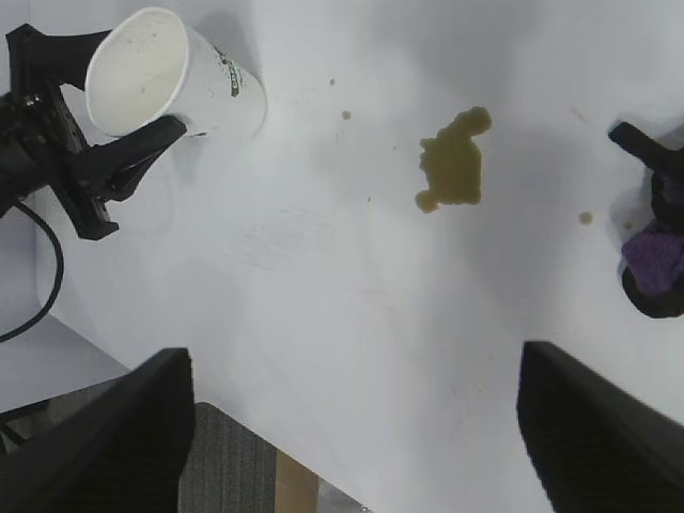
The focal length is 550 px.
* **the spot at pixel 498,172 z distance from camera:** 0.329 meters.
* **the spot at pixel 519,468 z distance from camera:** 0.333 meters.
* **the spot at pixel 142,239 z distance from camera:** 0.585 meters.
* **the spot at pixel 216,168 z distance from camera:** 0.502 meters.
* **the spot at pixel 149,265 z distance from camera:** 0.581 meters.
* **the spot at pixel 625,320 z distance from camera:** 0.290 meters.
